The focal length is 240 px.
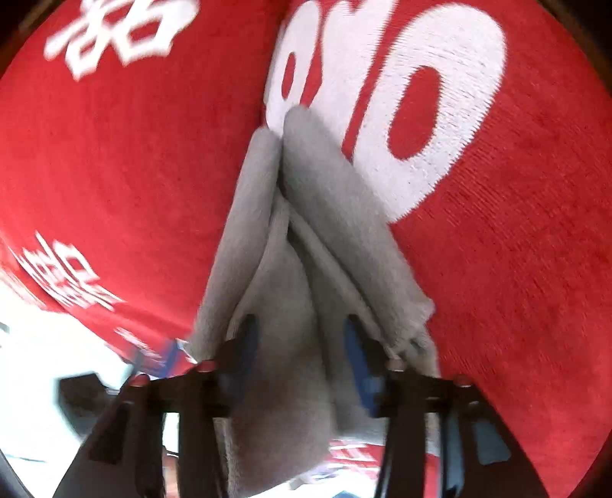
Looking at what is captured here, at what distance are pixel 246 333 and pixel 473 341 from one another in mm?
104

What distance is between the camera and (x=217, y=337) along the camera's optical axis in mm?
109

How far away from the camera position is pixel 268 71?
0.592 ft

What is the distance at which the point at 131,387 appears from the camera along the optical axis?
0.205 feet

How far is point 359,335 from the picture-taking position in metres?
0.095

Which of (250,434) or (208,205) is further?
(208,205)

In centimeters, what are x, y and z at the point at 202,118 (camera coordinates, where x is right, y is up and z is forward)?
(-9.4, 13.4, 18.0)

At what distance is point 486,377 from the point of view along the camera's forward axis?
0.074 meters

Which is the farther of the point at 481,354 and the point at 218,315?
the point at 218,315

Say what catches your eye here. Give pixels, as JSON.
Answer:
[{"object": "red cloth", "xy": [516, 249]}, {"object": "grey garment", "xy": [290, 268]}]

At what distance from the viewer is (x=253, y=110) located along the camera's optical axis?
0.681ft

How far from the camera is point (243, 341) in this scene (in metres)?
0.092

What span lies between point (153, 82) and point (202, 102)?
2.14 inches

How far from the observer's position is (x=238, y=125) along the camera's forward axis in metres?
0.210

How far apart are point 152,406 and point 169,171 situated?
0.227m

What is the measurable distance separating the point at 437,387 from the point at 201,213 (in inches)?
11.35

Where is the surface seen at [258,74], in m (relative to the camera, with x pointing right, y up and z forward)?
(-0.042, 0.181, 0.177)

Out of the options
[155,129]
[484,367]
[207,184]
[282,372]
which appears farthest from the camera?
[207,184]
